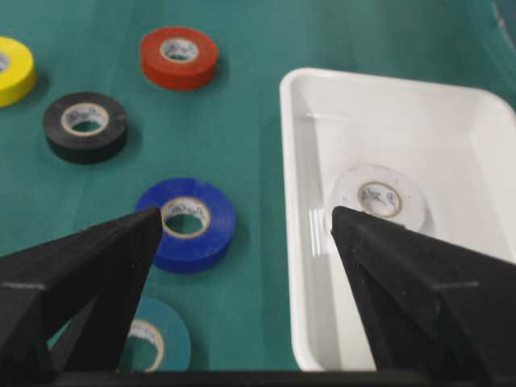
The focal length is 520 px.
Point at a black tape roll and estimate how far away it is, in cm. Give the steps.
Pixel: (74, 145)
Opposite edges: (43, 127), (125, 127)
Apparent size = 125 - 43 = 82 px
Physical size: about 6.1 cm
Distance = focal length * physical size / apparent size = 520 * 6.1 / 82 = 38.7 cm
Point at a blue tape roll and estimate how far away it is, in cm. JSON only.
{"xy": [194, 251], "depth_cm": 35.7}
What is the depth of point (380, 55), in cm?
56.4
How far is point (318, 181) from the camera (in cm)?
43.6
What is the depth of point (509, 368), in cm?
7.8
